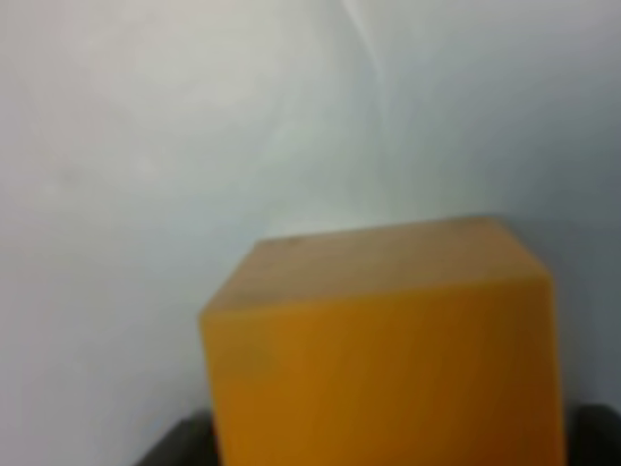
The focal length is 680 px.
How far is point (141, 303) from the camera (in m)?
0.116
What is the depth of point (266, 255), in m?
0.109
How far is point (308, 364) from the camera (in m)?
0.087
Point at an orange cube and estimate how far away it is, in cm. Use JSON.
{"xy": [383, 373], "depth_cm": 8.8}
